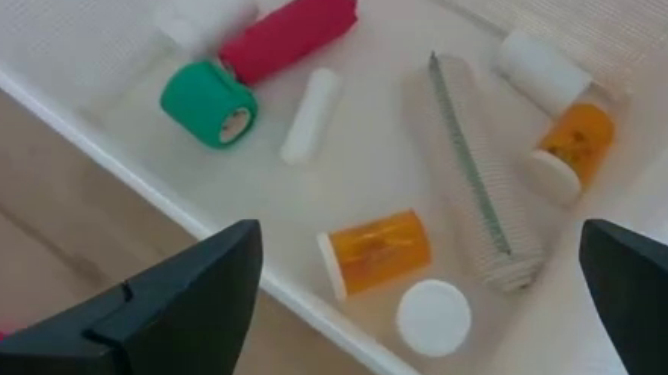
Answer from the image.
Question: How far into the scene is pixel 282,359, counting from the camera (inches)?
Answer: approximately 13.1 in

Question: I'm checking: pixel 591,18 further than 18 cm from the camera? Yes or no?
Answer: yes

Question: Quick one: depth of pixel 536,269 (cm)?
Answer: approximately 31.2 cm

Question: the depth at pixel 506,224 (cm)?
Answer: approximately 30.7 cm

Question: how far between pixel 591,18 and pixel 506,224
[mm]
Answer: approximately 165 mm

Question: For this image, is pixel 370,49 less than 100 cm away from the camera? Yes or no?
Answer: yes

